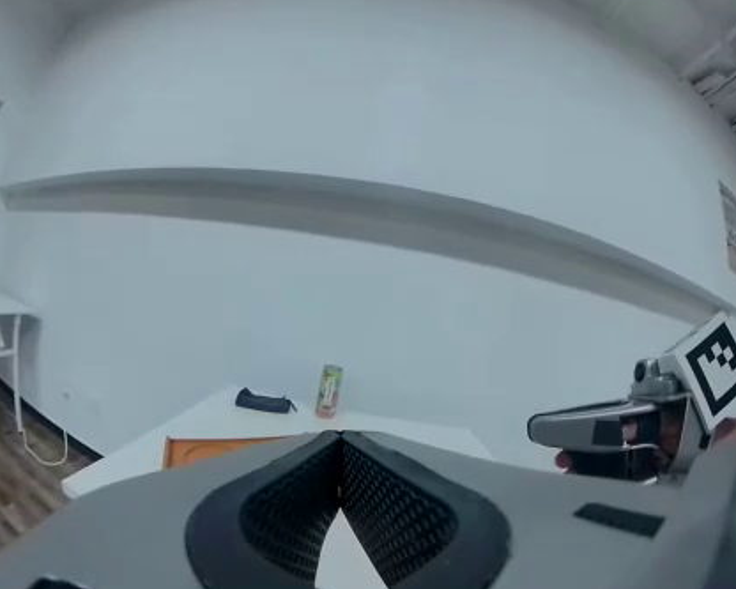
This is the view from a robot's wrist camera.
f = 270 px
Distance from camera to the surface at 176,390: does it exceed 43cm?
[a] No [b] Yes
[b] Yes

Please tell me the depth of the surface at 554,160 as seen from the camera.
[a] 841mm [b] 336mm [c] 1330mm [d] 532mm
[a] 841mm

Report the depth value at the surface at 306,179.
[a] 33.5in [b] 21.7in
[a] 33.5in

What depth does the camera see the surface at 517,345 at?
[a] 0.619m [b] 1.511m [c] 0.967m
[c] 0.967m

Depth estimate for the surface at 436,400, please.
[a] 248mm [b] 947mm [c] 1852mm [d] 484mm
[b] 947mm

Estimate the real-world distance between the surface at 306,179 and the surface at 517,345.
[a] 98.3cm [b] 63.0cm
[a] 98.3cm

